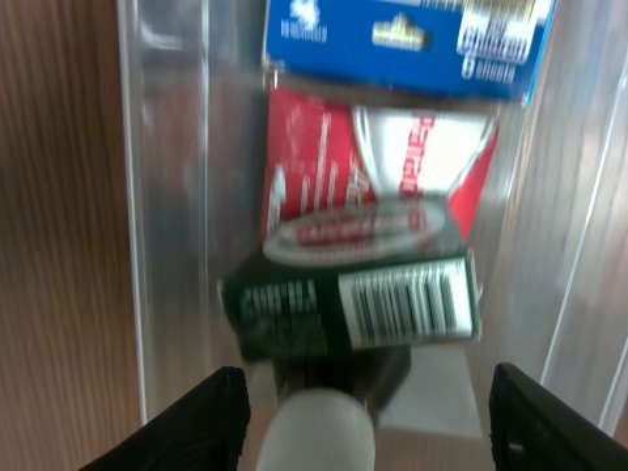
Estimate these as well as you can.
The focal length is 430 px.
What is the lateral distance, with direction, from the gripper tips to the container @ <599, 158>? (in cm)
Looks like 10.8 centimeters to the right.
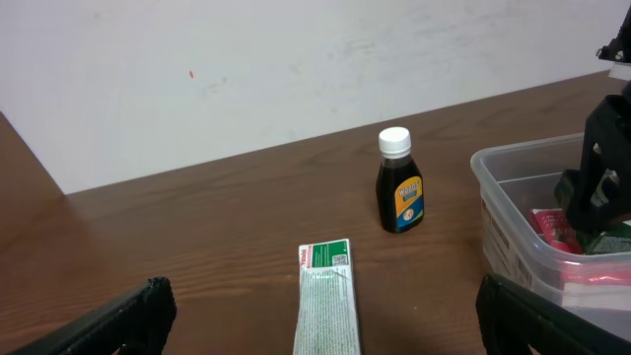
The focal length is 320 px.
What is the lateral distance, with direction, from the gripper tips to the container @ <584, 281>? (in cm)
Looks like 14.1 centimeters to the right.
